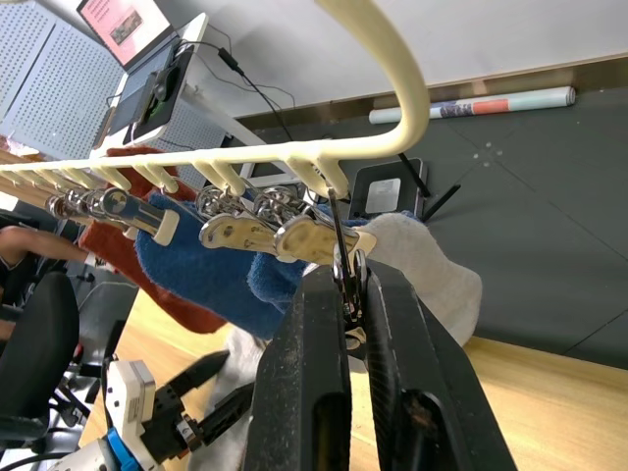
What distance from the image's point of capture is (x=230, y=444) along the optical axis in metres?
0.38

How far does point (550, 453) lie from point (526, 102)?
1017mm

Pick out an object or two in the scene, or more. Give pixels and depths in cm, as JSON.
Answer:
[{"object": "small metal clip", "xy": [341, 257], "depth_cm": 9.6}]

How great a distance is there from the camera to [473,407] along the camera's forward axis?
0.06 meters

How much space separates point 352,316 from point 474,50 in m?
1.09

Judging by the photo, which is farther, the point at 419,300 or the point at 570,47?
the point at 570,47

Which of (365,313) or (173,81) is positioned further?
(173,81)

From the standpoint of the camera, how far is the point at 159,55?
3.851 feet

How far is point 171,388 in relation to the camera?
0.37 m

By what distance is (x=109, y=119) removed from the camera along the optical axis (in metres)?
1.32

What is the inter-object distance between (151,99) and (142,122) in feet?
0.22

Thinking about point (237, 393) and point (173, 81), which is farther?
point (173, 81)

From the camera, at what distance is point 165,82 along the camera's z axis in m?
1.01

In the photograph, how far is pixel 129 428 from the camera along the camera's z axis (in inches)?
12.53

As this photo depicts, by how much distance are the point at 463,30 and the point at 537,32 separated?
16.3cm

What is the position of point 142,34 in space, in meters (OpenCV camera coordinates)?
(-0.544, -0.632, 1.197)

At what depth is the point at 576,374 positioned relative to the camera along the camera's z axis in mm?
244

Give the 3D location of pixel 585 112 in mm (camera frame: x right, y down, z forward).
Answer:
(683, -308, 955)
